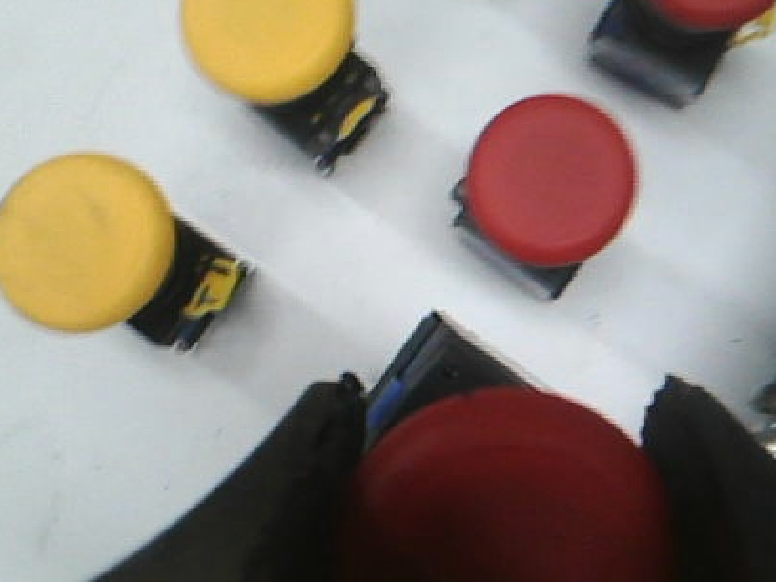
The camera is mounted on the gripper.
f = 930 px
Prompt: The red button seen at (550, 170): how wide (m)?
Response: 0.037

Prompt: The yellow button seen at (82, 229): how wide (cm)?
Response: 3.7

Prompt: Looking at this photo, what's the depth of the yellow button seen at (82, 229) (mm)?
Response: 200

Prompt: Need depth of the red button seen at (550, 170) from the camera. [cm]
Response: 20.5

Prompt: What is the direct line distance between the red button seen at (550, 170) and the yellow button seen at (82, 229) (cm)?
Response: 10.0

